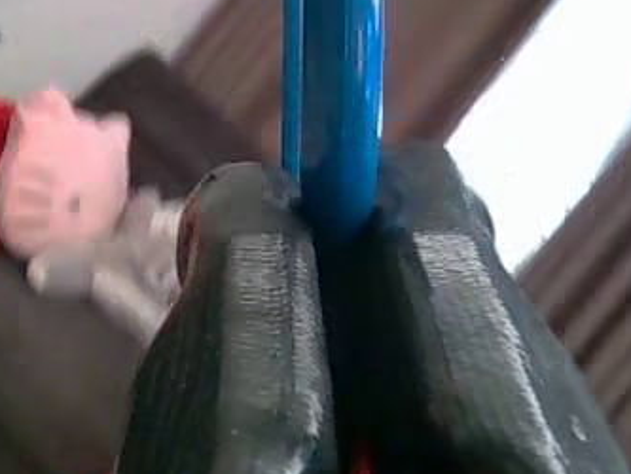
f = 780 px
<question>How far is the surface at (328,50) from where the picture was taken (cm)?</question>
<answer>7.1</answer>
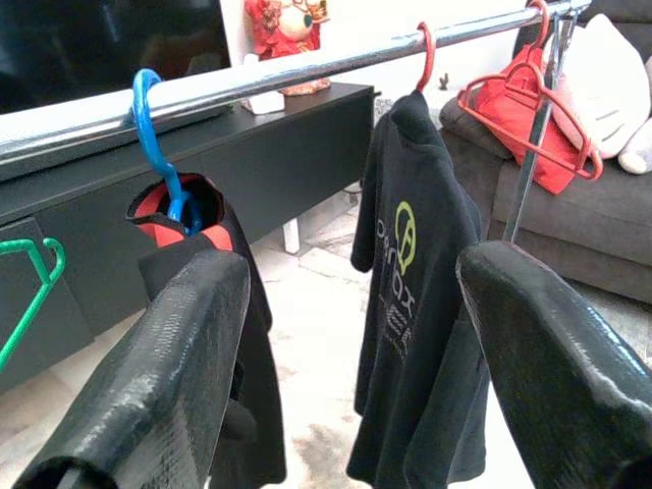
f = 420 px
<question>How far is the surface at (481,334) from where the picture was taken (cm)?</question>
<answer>9.2</answer>
